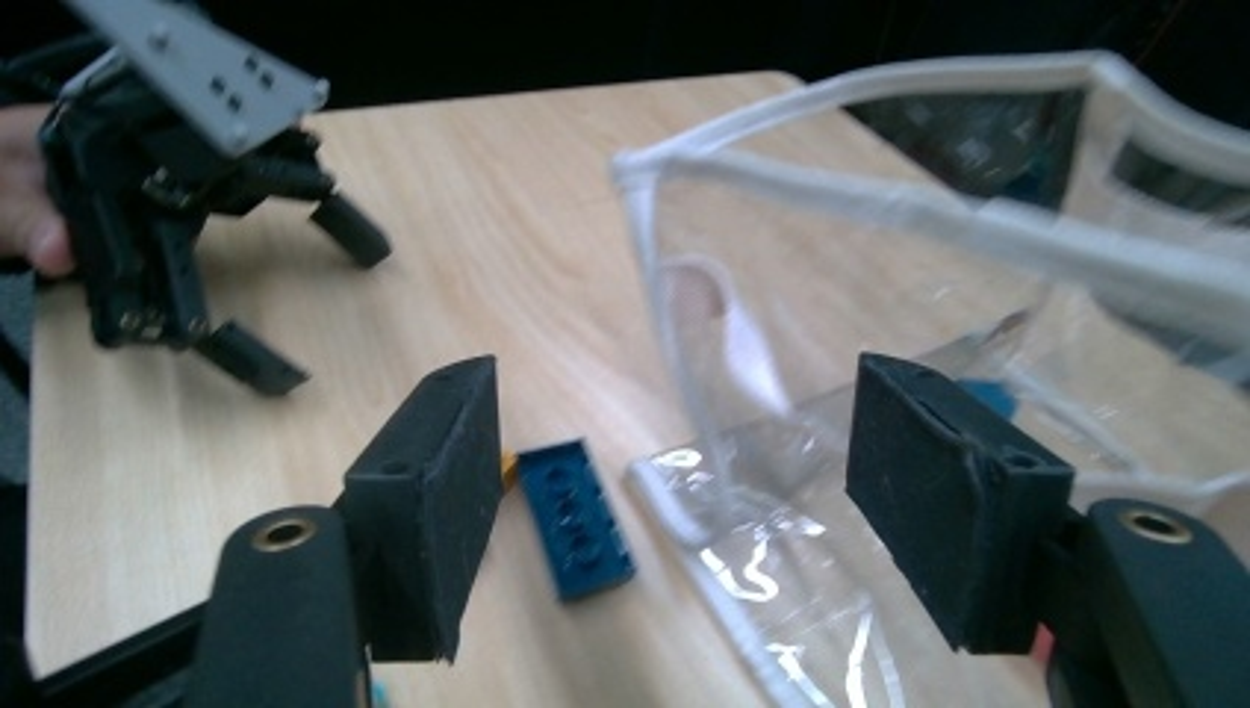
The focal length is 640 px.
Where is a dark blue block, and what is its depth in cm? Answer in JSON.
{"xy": [588, 553], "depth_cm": 25.0}
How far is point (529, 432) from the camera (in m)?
0.29
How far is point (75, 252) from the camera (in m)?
0.24
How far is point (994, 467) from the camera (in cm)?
7.0
